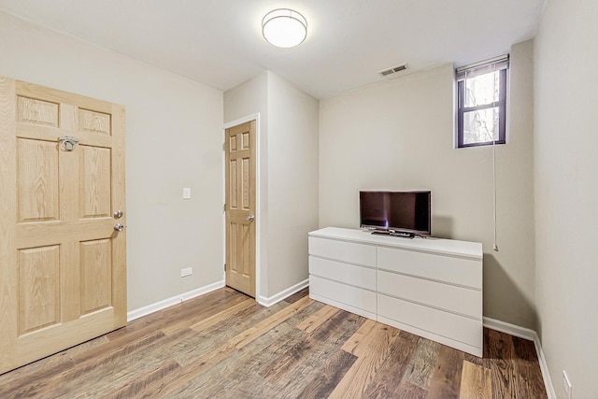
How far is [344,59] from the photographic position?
2.41m

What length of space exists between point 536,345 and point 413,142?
204 cm

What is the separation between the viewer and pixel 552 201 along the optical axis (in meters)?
1.50

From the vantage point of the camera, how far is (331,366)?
1.75 metres

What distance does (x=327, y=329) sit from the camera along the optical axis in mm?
2238

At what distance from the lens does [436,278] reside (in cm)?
203

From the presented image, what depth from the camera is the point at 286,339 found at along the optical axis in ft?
6.79

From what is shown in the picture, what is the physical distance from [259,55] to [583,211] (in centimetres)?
254

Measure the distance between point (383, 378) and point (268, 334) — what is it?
0.99 metres

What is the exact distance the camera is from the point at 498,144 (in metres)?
2.21

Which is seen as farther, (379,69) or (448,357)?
(379,69)

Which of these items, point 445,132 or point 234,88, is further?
point 234,88

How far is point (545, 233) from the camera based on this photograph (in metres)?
1.69

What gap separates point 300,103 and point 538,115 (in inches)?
90.3

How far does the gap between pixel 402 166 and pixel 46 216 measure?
3.28 meters

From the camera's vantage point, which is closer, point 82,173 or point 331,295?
point 82,173

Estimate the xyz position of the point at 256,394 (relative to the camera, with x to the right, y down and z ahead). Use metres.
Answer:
(-0.26, 1.21, 1.50)

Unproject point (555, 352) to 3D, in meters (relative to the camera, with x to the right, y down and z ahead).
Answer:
(1.49, 0.89, 1.41)

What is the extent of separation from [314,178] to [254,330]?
6.54ft

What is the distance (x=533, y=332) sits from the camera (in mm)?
2021

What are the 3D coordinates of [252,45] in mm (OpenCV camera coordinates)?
(-418, -1392, 2188)
